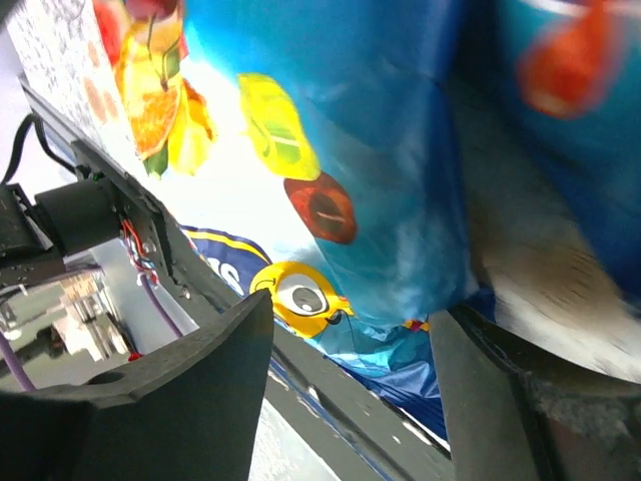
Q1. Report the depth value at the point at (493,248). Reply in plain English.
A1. I'd say 5.1 in.

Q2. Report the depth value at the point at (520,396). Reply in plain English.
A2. I'd say 2.6 in.

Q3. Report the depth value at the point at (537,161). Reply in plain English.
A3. I'd say 4.3 in.

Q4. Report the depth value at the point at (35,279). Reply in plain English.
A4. I'd say 15.3 in.

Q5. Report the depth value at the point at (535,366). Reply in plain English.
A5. I'd say 3.0 in.

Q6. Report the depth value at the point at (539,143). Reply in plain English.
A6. I'd say 4.2 in.

